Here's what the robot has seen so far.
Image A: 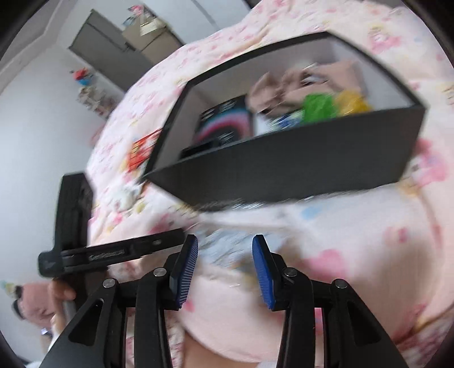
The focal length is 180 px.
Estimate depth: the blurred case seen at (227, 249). 18.1 cm
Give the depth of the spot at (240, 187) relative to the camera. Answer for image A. 18.7 cm
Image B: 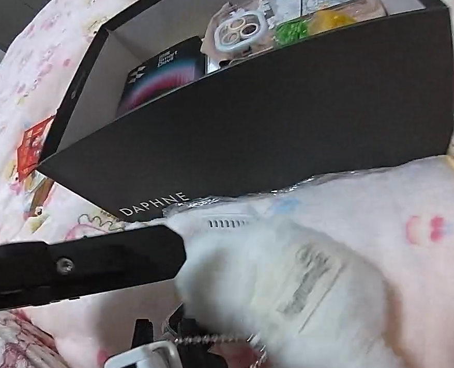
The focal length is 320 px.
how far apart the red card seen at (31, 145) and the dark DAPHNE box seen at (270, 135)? 46.8 cm
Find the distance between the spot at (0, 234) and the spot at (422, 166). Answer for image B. 55.6 cm
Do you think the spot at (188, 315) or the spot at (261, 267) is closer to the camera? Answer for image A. The spot at (261, 267)
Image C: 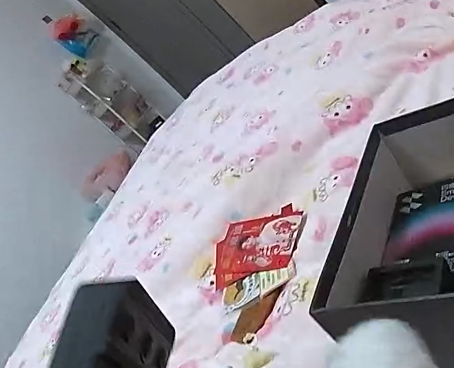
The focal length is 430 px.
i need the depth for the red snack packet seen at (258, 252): 56.5 cm
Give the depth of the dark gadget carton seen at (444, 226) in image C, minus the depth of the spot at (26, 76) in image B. -41.3 cm
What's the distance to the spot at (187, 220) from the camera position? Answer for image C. 77.7 cm
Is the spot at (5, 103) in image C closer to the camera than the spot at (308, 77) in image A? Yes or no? No
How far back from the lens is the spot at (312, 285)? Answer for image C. 44.8 cm
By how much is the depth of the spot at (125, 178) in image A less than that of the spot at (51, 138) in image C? 212.2 cm
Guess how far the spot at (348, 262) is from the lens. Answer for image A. 10.2 cm
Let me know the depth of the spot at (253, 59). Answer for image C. 127.8 cm
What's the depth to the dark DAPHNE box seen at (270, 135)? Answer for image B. 19.4 cm
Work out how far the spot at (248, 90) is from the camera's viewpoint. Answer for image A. 30.3 cm
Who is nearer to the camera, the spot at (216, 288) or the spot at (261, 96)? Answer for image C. The spot at (216, 288)
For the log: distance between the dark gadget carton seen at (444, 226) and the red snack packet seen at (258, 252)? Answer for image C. 27.7 cm
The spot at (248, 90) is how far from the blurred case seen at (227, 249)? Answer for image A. 29.6 cm
